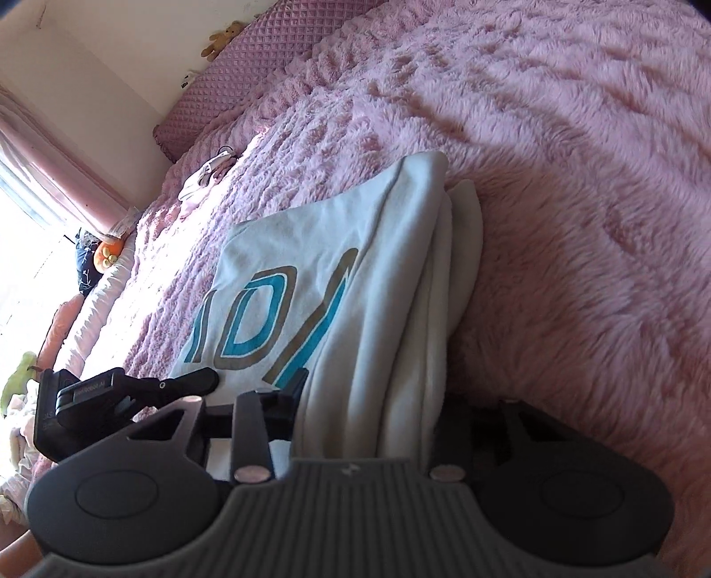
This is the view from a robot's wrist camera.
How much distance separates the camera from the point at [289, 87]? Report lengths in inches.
45.1 inches
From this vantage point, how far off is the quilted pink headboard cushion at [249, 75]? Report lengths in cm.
145.4 centimetres
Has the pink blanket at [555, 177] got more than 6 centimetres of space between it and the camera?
Yep
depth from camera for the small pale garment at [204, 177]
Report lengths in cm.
115.8 centimetres
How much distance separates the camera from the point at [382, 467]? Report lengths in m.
0.062 metres
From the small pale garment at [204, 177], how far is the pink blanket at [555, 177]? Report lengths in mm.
1295 millimetres
